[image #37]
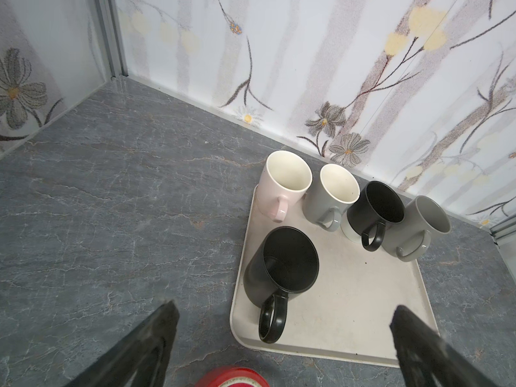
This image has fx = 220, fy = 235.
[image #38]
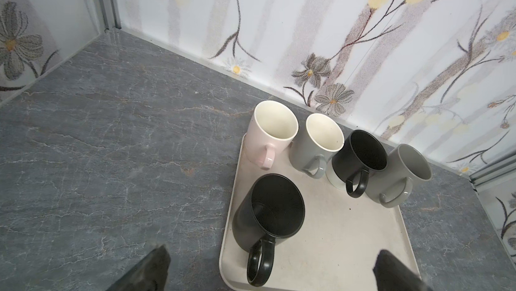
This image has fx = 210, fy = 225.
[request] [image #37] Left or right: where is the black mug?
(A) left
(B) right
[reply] (B)
